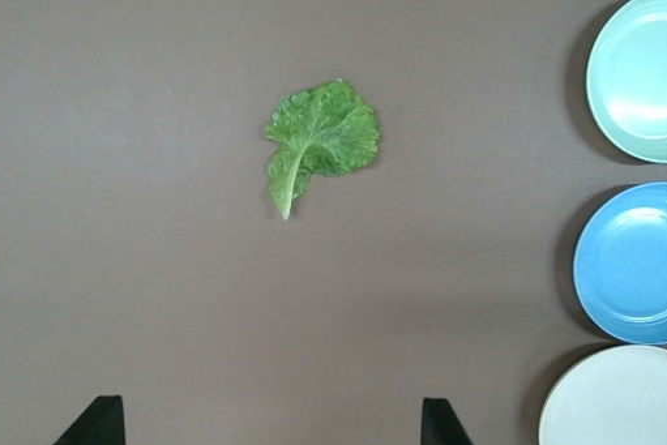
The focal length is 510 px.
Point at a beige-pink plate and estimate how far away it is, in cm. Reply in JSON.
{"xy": [620, 426], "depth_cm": 63.7}
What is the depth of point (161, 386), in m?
0.636
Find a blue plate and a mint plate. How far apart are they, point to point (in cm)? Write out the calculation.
Blue plate: at (650, 264), depth ≈ 61.3 cm
Mint plate: at (658, 75), depth ≈ 58.9 cm
Offset across the image ≈ 22.4 cm
Depth offset = 61.3 − 58.9 = 2.4 cm
Distance = √(offset across the image² + depth offset²) = √(22.4² + 2.4²) = 22.5 cm
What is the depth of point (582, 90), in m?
0.599
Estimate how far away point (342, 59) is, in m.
0.594
